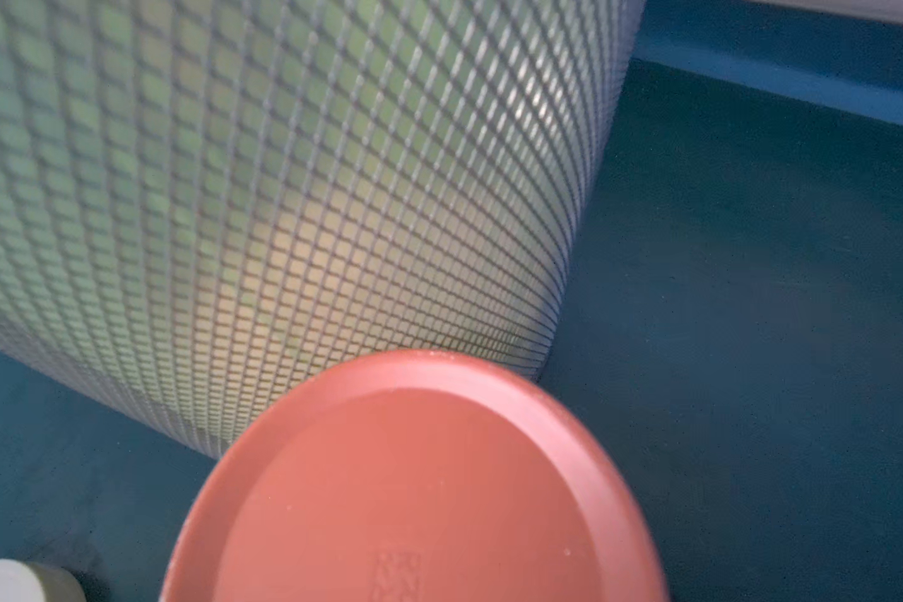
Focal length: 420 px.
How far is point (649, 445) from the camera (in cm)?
17.8
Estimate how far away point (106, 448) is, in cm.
23.0
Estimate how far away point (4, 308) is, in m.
0.068
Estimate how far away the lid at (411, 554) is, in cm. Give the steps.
Actual size ~ 7.5 cm
Edges: (173, 554), (655, 554)
Size in the image = 655 - 173 = 482 px
Distance from the camera = focal length * actual size / size in the image = 420 * 7.5 / 482 = 6.5 cm
